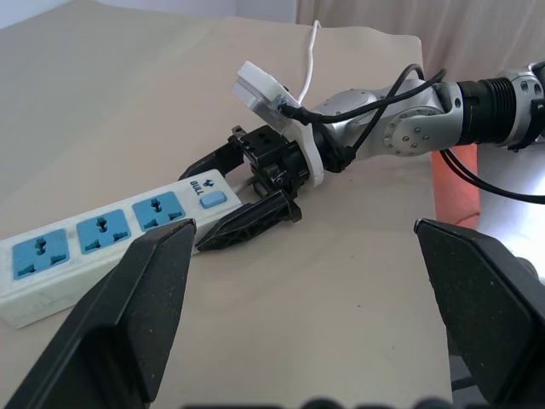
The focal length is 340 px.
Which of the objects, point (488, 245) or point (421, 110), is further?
point (421, 110)

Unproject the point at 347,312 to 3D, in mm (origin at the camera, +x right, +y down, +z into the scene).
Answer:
(55, 79, 247)

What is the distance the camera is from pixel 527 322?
6.0cm

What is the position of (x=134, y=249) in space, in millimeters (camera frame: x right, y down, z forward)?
(-31, 10, 75)

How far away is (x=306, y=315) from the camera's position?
0.803 feet

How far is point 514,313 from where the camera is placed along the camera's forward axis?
0.202ft

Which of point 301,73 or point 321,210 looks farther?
point 301,73

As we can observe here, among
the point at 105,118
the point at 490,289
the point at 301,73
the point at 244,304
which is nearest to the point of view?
the point at 490,289

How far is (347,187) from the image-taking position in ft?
1.11

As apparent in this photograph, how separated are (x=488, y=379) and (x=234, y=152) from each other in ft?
0.87

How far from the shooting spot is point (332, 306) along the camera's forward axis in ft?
0.82

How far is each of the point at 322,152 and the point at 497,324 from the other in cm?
22.7

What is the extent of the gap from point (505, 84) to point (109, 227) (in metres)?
0.34

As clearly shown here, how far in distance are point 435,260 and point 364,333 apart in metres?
0.17

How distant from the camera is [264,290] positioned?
25.8 centimetres

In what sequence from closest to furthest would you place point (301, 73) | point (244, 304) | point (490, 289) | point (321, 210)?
point (490, 289) < point (244, 304) < point (321, 210) < point (301, 73)

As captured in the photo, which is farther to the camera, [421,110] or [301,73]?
[301,73]

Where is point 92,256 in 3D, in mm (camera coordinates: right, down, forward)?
(-125, 37, 234)

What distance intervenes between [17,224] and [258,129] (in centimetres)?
23.0

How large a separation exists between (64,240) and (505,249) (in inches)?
10.30

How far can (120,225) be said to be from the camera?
0.820ft

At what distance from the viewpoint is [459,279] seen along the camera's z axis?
0.08 metres

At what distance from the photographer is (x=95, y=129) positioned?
401 mm
